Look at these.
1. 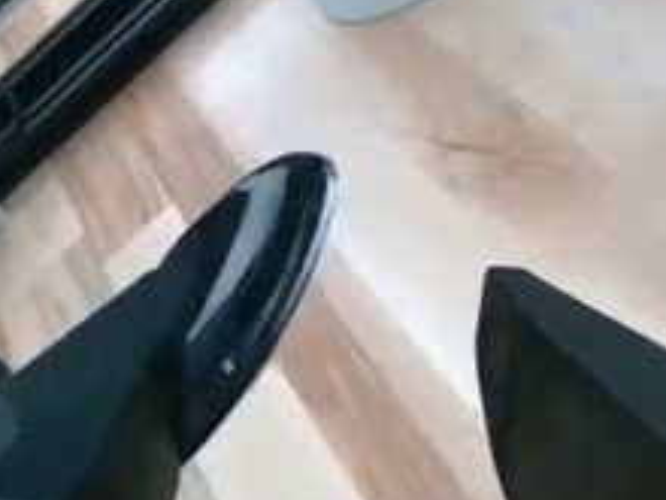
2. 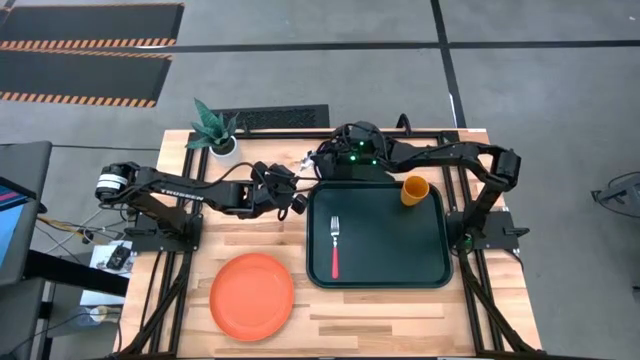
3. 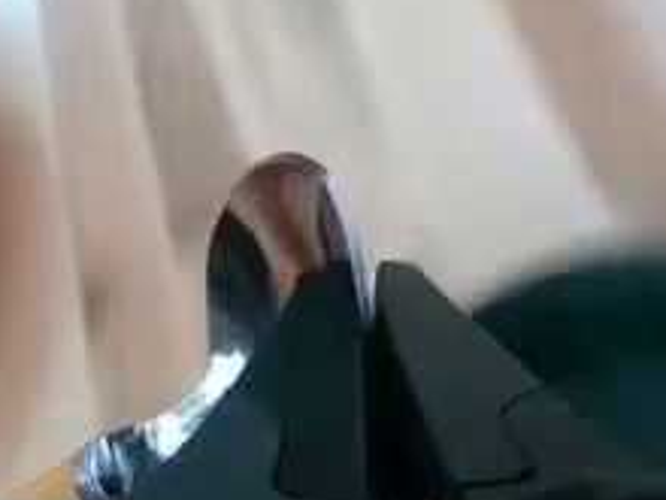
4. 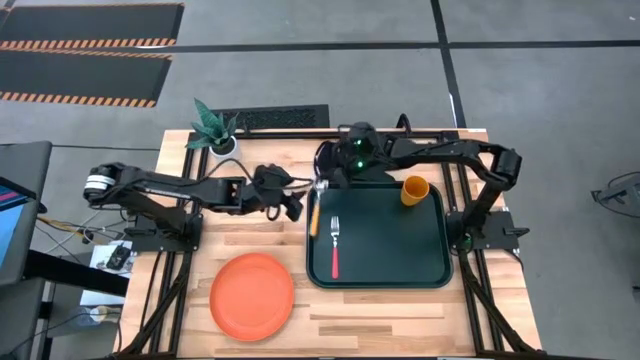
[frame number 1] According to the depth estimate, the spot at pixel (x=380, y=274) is 0.365 m from the camera.
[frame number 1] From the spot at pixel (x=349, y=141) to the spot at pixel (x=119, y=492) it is 0.340 m.
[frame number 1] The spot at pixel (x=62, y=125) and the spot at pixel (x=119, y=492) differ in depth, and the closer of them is the spot at pixel (x=119, y=492).
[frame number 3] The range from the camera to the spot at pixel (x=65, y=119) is 0.391 m.
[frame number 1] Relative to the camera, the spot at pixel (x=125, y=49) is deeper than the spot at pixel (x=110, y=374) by 0.439 m.
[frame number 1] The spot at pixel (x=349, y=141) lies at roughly 0.411 m from the camera.
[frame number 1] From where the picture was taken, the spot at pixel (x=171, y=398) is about 0.096 m away.
